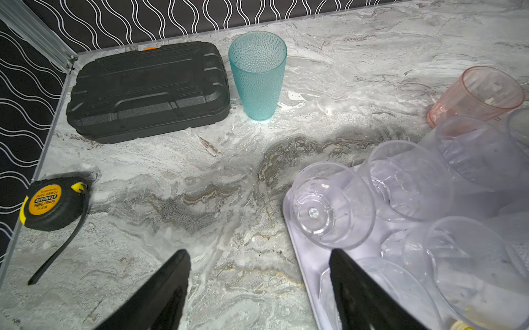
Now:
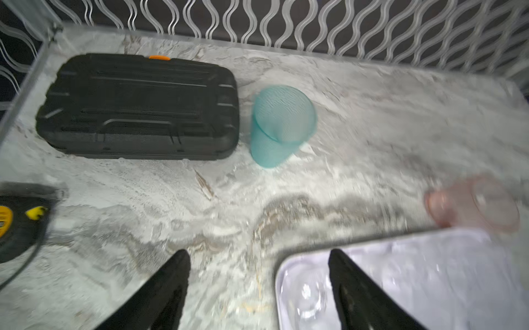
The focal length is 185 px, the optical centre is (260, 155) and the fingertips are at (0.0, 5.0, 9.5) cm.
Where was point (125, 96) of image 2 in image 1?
[129, 82]
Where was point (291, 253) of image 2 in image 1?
[295, 185]
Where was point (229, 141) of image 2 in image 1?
[219, 98]
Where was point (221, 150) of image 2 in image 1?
[216, 109]
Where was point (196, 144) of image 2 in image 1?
[191, 105]
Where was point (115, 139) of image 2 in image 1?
[126, 114]
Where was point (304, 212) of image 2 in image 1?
[303, 150]
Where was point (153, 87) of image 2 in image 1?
[149, 70]
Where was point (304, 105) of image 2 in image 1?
[273, 43]
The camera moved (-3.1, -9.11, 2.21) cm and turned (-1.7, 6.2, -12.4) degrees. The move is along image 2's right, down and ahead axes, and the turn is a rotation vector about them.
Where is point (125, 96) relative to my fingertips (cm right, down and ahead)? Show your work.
Same point in image 1: (129, 82)
Lens distortion: small
Corrected for the turn = (129, 82) rotated by (1.7, -6.2, 12.4) degrees = (116, 38)
Disparity in y = 38 - 96 = -58 px
Pixels from centre = 38 - 155 = -117 px
Depth = (focal length · move down - pixels from centre · move ahead) / disparity = (185 · (-9.11) - (-117) · 2.21) / (-58) = (-1685.35 - (-258.57)) / (-58) = -1426.78 / (-58) = 24.6 cm
Right of the camera ≈ -17.9 cm
Down from the camera ≈ -7.4 cm
From the fingertips = (right, down, depth) - fingertips = (-17.9, -7.4, 24.6) - (0.0, 5.0, 9.5) = (-17.9, -12.4, 15.1) cm
Is that point where the fingertips would close? no
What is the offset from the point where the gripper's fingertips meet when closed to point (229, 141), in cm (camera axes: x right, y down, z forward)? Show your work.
Same point in image 1: (219, 98)
Lens distortion: small
Corrected for the turn = (219, 98) rotated by (1.7, -6.2, 12.4) degrees = (212, 80)
Disparity in y = 80 - 141 = -61 px
Pixels from centre = 80 - 155 = -75 px
Depth = (focal length · move down - pixels from centre · move ahead) / disparity = (185 · (-9.11) - (-75) · 2.21) / (-61) = (-1685.35 - (-165.75)) / (-61) = -1519.6 / (-61) = 24.9 cm
Right of the camera = (x - centre x) · depth / focal length = (229 - 260) · 24.9 / 185 = -4.2 cm
Down from the camera = (y - centre y) · depth / focal length = (141 - 155) · 24.9 / 185 = -1.9 cm
From the fingertips = (right, down, depth) - fingertips = (-4.2, -1.9, 24.9) - (0.0, 5.0, 9.5) = (-4.2, -6.9, 15.4) cm
Is that point where the fingertips would close? no
